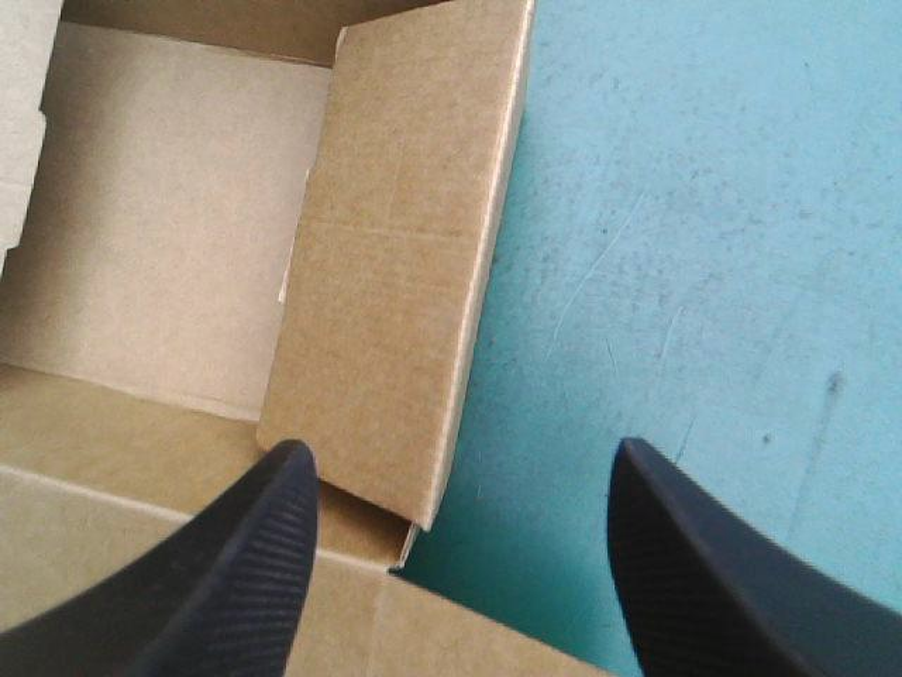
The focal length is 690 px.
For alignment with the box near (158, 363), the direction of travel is left.
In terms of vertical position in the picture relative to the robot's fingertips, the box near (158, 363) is further up.
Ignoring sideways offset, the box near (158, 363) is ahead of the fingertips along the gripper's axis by 20.1 cm.
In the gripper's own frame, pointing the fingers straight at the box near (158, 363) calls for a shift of 14.2 cm left and 7.1 cm down.
